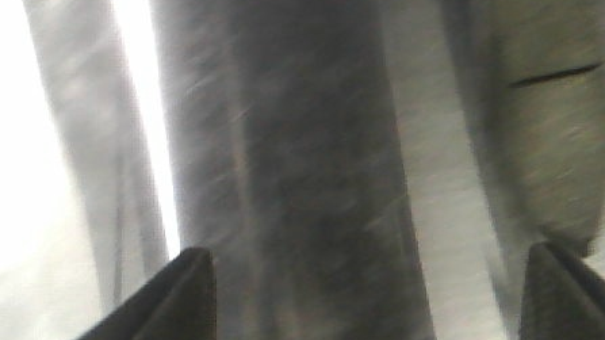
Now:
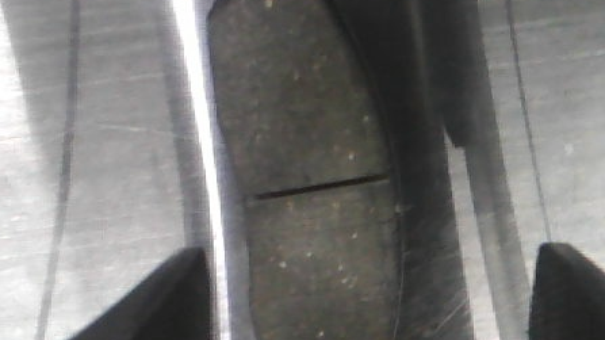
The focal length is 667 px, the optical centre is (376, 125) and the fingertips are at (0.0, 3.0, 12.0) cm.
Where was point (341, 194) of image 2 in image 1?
[574, 79]
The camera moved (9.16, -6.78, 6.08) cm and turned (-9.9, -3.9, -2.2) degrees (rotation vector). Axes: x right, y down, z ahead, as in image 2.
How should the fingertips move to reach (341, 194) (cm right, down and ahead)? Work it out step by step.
Same point in image 1: (574, 79)
Lens distortion: small
With the camera's turn undone = (574, 79) rotated by (9.9, 3.9, 2.2) degrees = (635, -33)
Parallax in x = 635 − 341 = 294 px
Pixels from centre = 635 − 376 = 259 px
Depth = (focal length × move right − pixels from centre × move ahead) / parallax = (667 × 9.16 − 259 × 6.08) / 294 = (6109.72 − 1574.72) / 294 = 4535 / 294 = 15.4 cm
Right of the camera = (x − centre x) × depth / focal length = (341 − 376) × 15.4 / 667 = -0.8 cm
Down from the camera = (y − centre y) × depth / focal length = (194 − 125) × 15.4 / 667 = 1.6 cm
Offset = (right, down, depth) − fingertips = (-0.8, 1.6, 15.4) − (0.0, 3.0, 12.0) = (-0.8, -1.4, 3.4) cm
Between the fingers? no
